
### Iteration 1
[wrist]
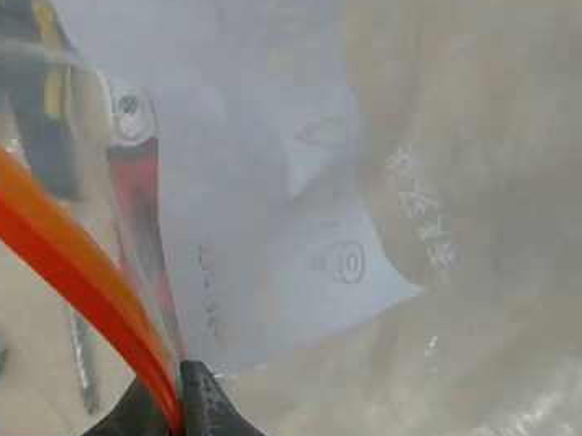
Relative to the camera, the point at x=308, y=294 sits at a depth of 30.1 cm.
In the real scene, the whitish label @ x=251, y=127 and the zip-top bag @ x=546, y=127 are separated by 11.3 cm, point to point.

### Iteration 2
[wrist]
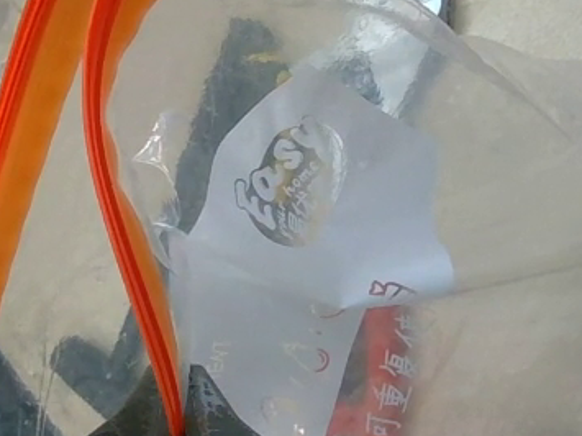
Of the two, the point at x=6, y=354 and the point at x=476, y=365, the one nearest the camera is the point at x=476, y=365.
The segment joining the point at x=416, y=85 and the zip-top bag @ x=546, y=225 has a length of 6.9 cm.
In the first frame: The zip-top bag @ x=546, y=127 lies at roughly 27.9 cm from the camera.
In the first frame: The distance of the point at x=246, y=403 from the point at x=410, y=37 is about 16.9 cm.
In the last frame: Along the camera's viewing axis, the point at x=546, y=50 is 26.7 cm out.
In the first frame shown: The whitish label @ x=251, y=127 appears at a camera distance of 29.9 cm.
